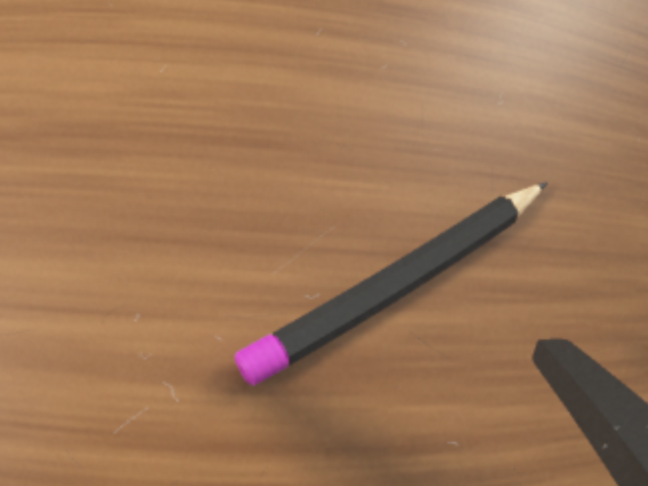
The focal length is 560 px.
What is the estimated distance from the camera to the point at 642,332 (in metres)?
0.17

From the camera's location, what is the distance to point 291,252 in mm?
144

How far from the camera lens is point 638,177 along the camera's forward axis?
189 mm

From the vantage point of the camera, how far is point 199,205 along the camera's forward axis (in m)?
0.14

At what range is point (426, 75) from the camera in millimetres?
171

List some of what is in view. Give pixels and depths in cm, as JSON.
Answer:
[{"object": "pencil", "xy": [380, 288], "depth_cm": 14.0}]

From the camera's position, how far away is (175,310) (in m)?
0.13

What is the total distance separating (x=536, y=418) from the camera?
153mm

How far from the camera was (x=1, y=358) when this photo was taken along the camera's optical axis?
4.61 inches

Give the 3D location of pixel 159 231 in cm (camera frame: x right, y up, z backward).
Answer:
(-4.1, 0.3, -13.6)
